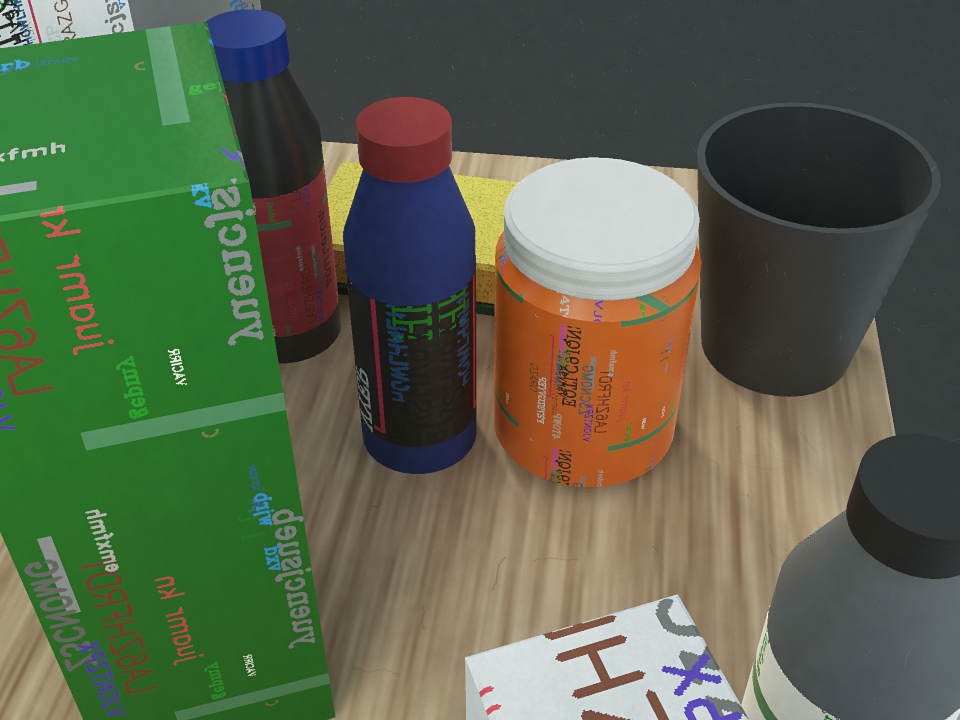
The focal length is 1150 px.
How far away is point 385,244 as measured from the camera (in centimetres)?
37.0

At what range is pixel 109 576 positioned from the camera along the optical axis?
0.29 metres

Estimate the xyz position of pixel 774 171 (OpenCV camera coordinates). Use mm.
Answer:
(122, -78, 477)

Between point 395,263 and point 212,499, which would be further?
point 395,263

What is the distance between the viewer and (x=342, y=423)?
0.46 m

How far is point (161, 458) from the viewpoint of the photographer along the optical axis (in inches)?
10.57

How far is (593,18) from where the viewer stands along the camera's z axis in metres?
2.54

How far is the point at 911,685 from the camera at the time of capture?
255mm

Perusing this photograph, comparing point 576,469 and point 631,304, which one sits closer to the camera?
point 631,304

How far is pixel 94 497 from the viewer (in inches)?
10.65

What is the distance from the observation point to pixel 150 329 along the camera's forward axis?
0.799ft

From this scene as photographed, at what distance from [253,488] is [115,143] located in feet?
0.30

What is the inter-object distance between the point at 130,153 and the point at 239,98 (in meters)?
0.18

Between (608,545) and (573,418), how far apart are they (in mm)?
49

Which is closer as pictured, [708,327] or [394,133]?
[394,133]

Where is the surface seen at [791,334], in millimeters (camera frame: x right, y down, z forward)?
(119, -10, 440)

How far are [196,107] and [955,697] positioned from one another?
214 mm

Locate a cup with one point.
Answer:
(794, 275)
